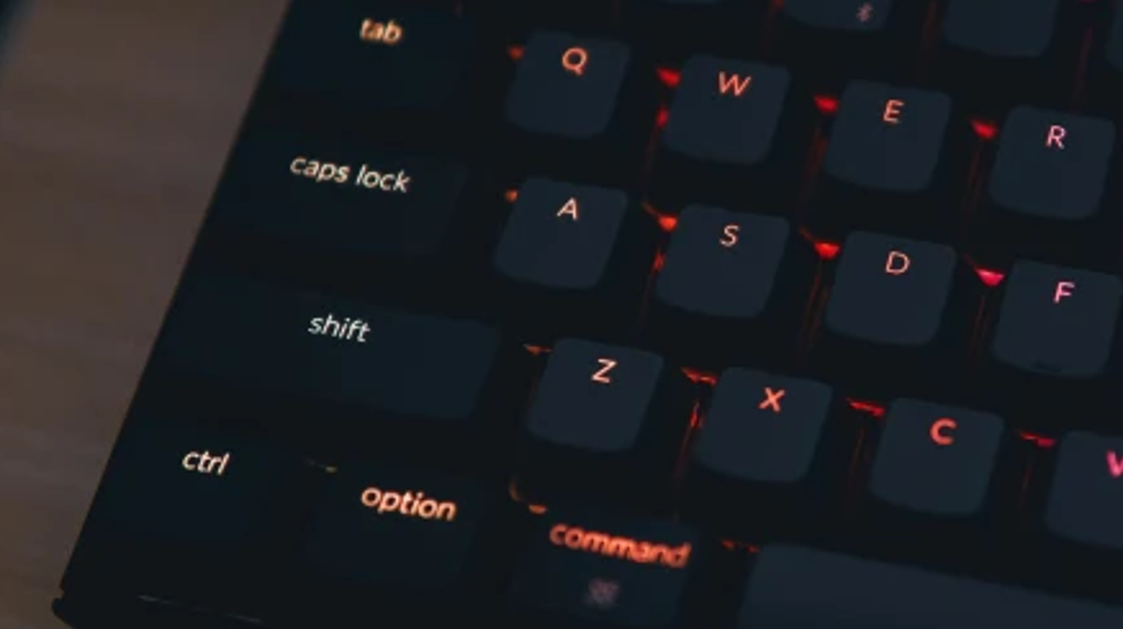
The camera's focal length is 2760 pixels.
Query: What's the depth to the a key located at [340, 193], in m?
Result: 0.333
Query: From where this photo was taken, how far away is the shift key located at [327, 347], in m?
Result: 0.327
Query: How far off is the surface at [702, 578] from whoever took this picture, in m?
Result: 0.312
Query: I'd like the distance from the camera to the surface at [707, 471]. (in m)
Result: 0.315
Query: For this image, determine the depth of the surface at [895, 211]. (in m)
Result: 0.328
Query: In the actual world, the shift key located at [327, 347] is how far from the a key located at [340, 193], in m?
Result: 0.020
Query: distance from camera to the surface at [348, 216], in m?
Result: 0.332
